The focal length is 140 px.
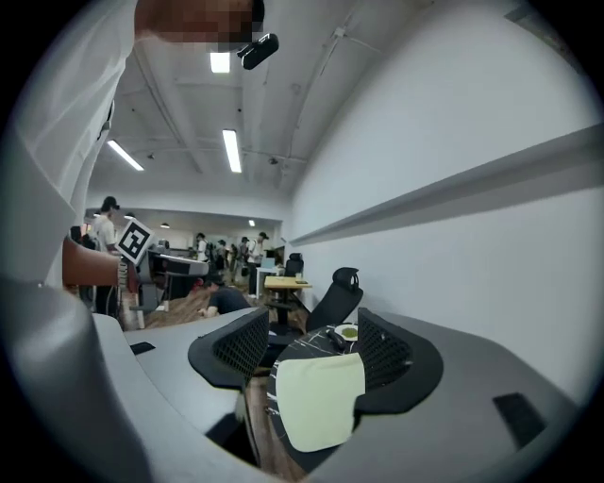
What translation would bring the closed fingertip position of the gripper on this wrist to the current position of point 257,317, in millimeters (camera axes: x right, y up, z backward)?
(-25, 4, 27)

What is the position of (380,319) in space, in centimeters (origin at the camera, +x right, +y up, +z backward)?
(4.2, -4.6, -7.1)

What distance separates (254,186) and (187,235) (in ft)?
8.990

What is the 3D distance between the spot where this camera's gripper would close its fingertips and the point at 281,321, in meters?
1.306

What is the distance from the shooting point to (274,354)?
66.2cm

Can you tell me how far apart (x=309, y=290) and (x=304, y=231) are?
110.8cm

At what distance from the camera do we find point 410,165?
0.667 meters

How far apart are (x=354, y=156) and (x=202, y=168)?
386.8cm

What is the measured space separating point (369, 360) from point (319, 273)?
220.4 centimetres

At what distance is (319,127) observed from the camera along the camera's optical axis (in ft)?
6.245

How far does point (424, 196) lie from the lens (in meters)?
0.691

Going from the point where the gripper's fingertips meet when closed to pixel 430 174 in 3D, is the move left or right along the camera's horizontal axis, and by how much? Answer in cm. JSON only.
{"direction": "right", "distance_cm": 62.6}

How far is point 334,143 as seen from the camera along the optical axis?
1.657 meters

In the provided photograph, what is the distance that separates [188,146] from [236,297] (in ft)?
11.581

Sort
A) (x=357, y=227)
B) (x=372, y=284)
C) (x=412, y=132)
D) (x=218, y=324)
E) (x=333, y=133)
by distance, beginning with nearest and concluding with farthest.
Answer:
(x=218, y=324), (x=412, y=132), (x=372, y=284), (x=357, y=227), (x=333, y=133)

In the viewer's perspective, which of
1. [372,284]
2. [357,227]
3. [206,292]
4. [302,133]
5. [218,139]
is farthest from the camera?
[206,292]

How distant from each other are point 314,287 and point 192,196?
151.48 inches

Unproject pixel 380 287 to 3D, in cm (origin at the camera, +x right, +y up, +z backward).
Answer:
(58.7, -38.8, -104.5)

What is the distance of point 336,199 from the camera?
1.541 m

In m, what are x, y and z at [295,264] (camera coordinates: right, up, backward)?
(-0.270, -0.566, -3.123)

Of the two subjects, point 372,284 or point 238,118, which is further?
point 238,118

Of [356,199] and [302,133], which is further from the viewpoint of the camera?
[302,133]

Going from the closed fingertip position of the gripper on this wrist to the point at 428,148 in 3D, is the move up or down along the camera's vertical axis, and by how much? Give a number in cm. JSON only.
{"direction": "up", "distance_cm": 53.0}

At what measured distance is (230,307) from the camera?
3.697 feet

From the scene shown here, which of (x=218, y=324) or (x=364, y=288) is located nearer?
(x=218, y=324)

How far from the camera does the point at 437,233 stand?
63.5cm

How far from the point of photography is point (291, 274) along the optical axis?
308.4cm
